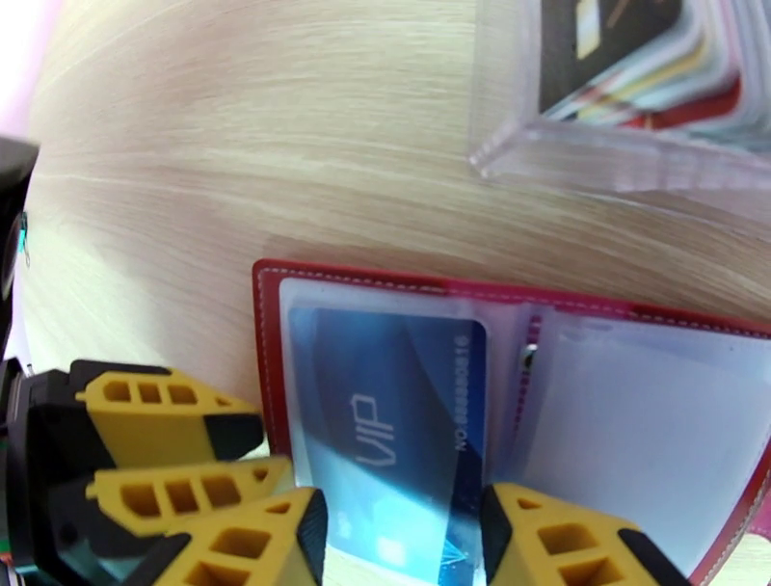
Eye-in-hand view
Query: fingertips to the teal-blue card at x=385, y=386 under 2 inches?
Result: yes
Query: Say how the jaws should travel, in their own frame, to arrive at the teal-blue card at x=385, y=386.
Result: left: 0.2 inches, then up: 0.9 inches, then forward: 0.7 inches
